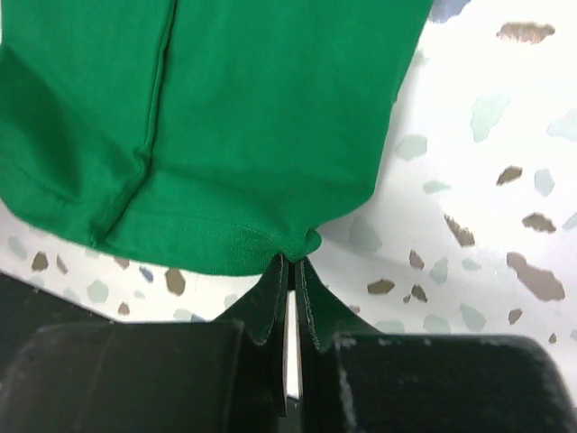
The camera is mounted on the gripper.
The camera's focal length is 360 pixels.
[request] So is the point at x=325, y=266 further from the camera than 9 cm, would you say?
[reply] Yes
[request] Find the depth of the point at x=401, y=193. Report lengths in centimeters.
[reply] 16.4 cm
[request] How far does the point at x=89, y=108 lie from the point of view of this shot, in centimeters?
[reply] 19.1 cm
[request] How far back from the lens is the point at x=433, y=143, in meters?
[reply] 0.153 m
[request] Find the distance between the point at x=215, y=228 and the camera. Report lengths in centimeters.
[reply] 17.2 cm
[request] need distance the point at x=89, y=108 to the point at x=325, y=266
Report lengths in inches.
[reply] 6.0 in
